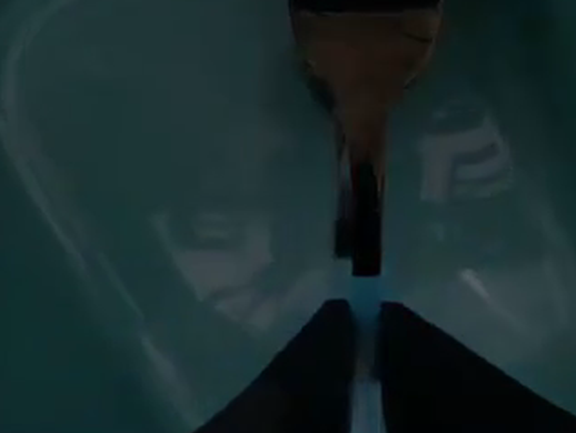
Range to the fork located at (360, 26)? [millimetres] Around 102 millimetres.
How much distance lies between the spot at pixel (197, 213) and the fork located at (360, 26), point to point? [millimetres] It comes to 67 millimetres.
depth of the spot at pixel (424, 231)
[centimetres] 14.7 centimetres, roughly.
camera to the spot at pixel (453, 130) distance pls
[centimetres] 14.1 centimetres.
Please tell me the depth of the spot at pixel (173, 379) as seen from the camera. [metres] It's about 0.160 metres away.
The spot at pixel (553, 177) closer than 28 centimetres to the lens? Yes
